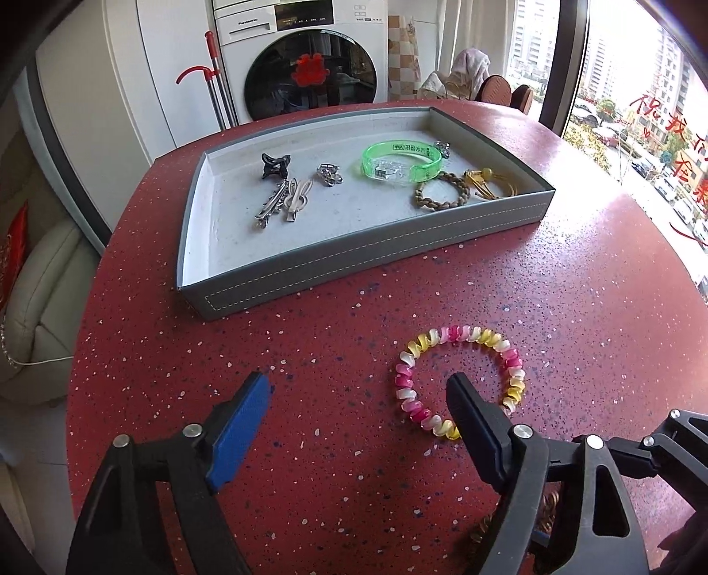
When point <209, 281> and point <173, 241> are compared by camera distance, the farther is point <173, 241>.
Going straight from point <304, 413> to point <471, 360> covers 9 cm.
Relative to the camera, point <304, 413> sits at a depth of 13 cm.
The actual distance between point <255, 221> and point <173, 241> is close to 9 cm.
